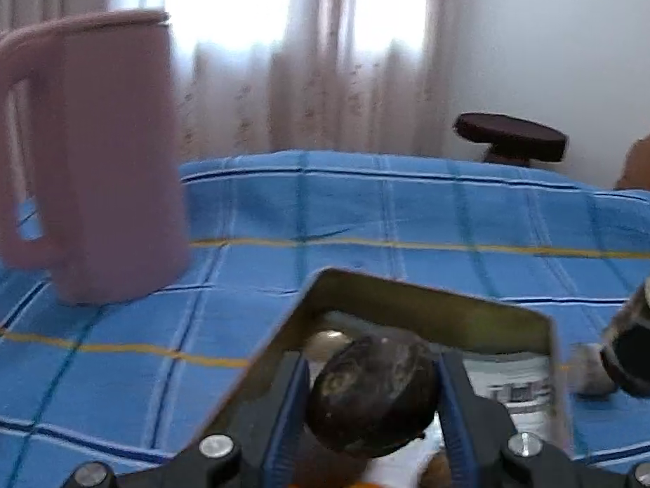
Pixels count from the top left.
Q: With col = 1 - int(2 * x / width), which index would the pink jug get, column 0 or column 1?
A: column 1
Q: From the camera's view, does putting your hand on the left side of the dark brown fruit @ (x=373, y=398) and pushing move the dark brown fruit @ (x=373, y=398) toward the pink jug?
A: no
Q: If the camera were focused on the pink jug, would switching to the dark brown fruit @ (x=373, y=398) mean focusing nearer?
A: yes
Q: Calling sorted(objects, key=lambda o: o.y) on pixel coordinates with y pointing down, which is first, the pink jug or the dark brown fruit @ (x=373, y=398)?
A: the pink jug
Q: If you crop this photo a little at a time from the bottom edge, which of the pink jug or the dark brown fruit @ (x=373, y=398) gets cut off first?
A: the dark brown fruit
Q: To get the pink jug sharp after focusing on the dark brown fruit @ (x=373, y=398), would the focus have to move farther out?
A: yes
